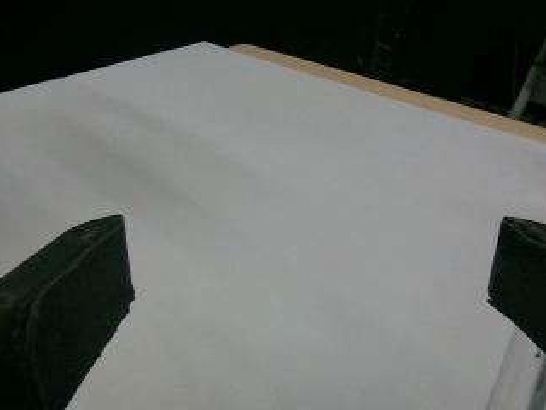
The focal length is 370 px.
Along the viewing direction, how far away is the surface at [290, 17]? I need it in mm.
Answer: About 1591 millimetres from the camera.
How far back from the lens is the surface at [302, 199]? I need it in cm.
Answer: I'd say 29.9 centimetres.
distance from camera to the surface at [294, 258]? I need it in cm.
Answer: About 24.8 centimetres.
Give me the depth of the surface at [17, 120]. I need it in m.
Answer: Depth: 0.394 metres.
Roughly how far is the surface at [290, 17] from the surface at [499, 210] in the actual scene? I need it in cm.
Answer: roughly 153.7 centimetres
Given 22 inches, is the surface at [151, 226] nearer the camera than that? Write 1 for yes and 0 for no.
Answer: 1
